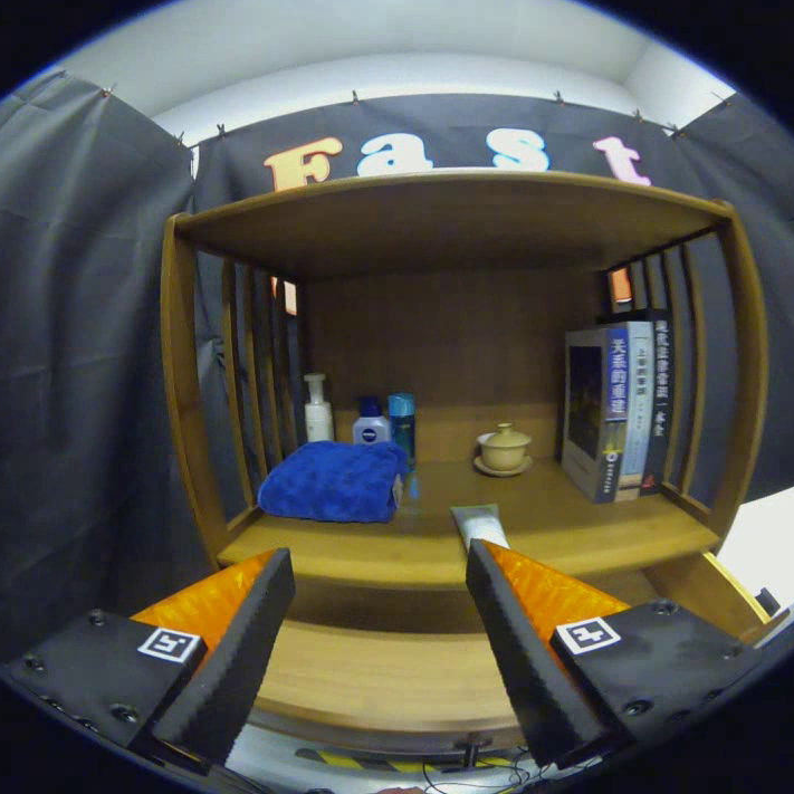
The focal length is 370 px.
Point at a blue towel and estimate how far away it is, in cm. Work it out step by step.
Position in the image: (331, 485)
Edges: (266, 479), (394, 483)
Size in the image = √((394 − 266)² + (483 − 479)²) = 128 px
Actual size ≈ 16.9 cm
Depth = focal length × actual size ÷ size in the image = 370 × 16.9 ÷ 128 = 48.9 cm
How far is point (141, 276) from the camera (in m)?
0.712
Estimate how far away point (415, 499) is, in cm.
50.7
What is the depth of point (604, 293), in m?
0.546
